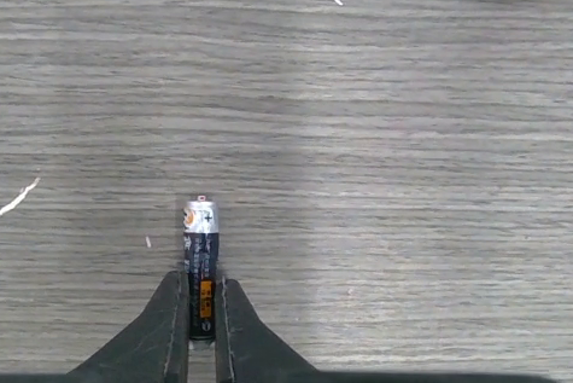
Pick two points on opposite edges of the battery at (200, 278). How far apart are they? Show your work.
Physical span ≈ 4.0 cm
Endpoints: (200, 196), (200, 338)
Apparent span = 338 − 196 = 142 px
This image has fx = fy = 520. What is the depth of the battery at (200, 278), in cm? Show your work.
Depth = focal length × physical span / apparent span = 520 × 4.0 / 142 = 14.6 cm
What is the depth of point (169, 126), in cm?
15.1
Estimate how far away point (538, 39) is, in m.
0.15
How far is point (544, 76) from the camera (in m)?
0.15
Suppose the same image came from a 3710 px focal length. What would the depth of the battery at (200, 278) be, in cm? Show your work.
Depth = focal length × physical span / apparent span = 3710 × 4.0 / 142 = 104.5 cm
